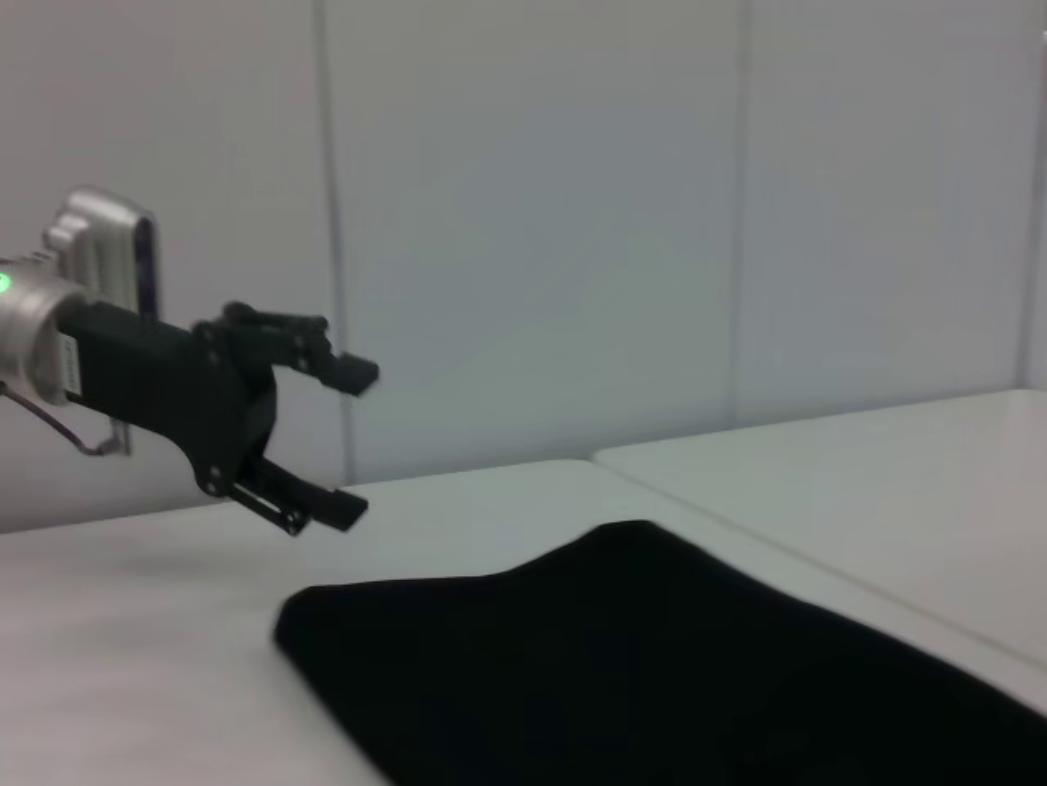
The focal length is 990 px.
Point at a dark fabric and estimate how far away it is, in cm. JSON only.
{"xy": [624, 659], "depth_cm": 48.8}
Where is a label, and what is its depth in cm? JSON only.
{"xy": [71, 351], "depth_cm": 49.8}
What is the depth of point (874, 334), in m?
1.064
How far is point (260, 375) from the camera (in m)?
0.501
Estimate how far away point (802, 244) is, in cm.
99.6
